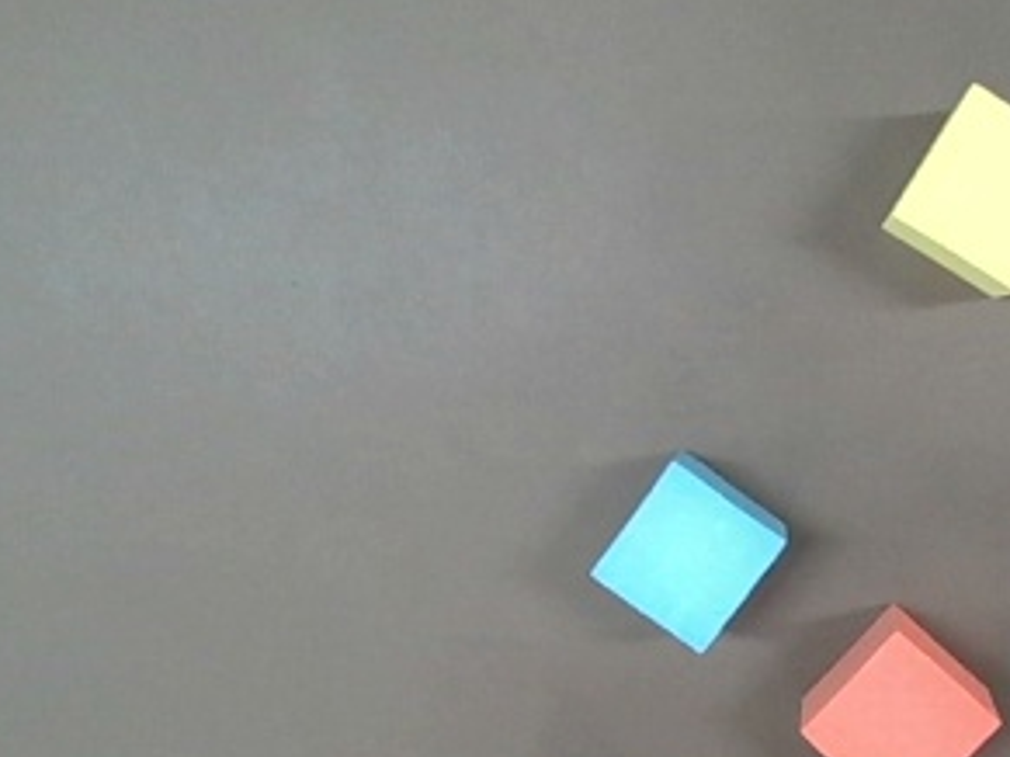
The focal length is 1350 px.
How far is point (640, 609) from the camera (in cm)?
63.3
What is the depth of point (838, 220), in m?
0.601
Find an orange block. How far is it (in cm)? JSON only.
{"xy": [900, 717], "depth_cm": 57.1}
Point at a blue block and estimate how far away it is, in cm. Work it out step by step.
Pixel: (699, 543)
Edge pixels: (645, 616), (737, 490)
Span in the image = √((737 - 645)² + (616 - 490)²) = 156 px
Real span ≈ 6.6 cm
Depth = focal length · real span / span in the image = 1350 · 6.6 / 156 = 57.1 cm
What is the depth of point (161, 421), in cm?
63.2
